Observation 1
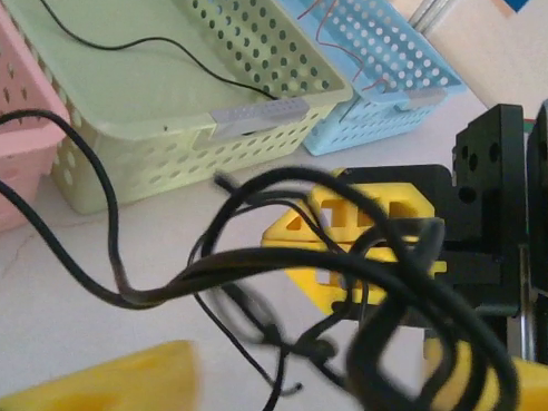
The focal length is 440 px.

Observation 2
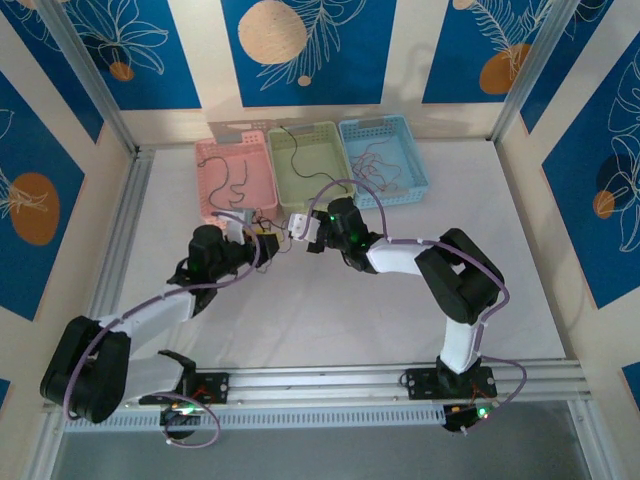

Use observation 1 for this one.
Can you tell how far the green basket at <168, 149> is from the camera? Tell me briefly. 0.236 meters.
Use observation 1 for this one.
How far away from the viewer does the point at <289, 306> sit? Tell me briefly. 0.290 meters.
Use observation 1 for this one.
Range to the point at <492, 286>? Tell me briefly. Estimated at 0.134 meters.
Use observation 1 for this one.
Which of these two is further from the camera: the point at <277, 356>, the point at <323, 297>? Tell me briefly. The point at <277, 356>, I'd say.
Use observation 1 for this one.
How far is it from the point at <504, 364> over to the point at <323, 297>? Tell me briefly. Looks like 0.090 meters.
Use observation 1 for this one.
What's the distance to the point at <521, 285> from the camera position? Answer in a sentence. The camera is 0.136 meters from the point at <521, 285>.
